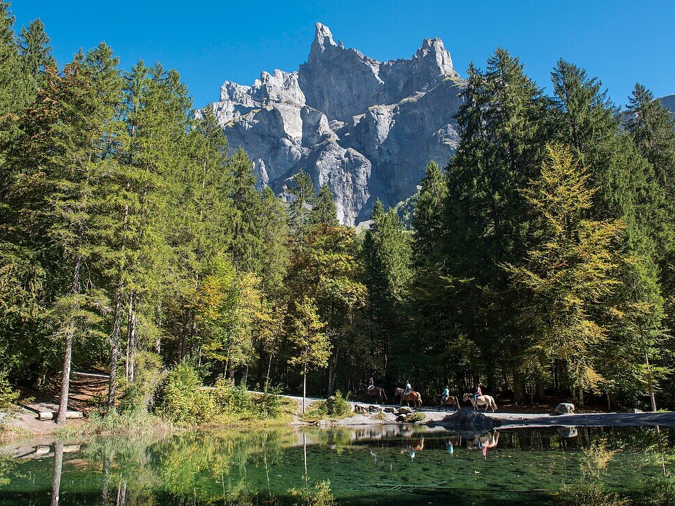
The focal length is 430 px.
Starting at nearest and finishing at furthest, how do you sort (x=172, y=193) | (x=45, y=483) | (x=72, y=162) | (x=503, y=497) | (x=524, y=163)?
(x=503, y=497), (x=45, y=483), (x=72, y=162), (x=172, y=193), (x=524, y=163)

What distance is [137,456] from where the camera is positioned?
1140 centimetres

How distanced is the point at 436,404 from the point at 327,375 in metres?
8.79

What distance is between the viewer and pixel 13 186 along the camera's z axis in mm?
18152

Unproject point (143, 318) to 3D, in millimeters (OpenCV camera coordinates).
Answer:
(-8467, 2840, 18493)

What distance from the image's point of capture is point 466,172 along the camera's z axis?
92.6 ft

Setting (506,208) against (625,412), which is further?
(506,208)

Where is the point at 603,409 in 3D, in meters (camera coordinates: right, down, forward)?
(14.03, 8.25, 23.05)

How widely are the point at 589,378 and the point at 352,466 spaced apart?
15.8 m

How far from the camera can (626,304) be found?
72.1 feet

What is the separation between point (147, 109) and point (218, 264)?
31.0ft

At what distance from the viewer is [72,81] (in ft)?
60.6

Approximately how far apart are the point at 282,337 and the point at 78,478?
21.7 metres

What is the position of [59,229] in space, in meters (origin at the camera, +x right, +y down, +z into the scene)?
(-11.06, -0.94, 16.83)

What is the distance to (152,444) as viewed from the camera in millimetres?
13903

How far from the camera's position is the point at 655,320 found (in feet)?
71.0

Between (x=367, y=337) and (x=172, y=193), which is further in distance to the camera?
(x=367, y=337)

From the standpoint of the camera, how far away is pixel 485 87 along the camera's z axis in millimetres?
28524

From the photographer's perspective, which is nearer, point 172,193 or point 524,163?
point 172,193

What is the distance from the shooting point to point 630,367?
21.1 m

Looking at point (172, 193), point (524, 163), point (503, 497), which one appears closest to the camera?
point (503, 497)

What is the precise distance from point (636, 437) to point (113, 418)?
1769 centimetres

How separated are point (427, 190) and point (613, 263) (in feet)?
53.9
